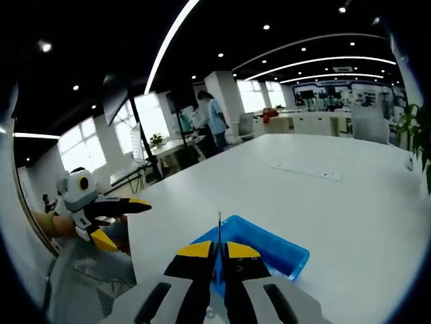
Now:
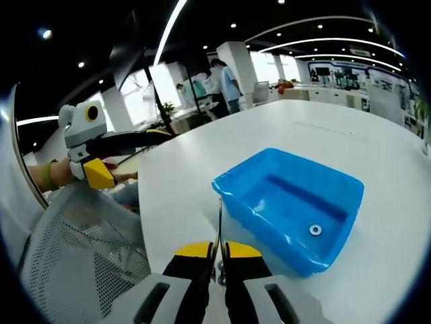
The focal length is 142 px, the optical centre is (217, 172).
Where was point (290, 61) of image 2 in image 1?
[275, 87]
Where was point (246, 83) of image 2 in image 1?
[233, 113]
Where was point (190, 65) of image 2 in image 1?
[177, 99]
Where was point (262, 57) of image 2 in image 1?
[249, 85]
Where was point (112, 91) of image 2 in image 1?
[103, 118]
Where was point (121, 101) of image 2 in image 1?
[112, 129]
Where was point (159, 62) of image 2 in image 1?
[150, 91]
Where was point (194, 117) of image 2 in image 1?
[182, 151]
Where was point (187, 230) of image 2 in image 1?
hidden
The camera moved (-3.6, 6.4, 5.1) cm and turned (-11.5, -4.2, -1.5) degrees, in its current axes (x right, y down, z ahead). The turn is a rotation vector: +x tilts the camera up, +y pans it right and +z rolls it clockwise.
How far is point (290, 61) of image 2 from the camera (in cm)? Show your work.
Same point in image 1: (275, 87)
Lens distortion: too large to triangulate
Estimated depth ~ 406.4 cm
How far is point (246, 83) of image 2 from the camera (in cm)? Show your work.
Same point in image 1: (233, 113)
Lens distortion: too large to triangulate
Estimated depth ~ 326.9 cm
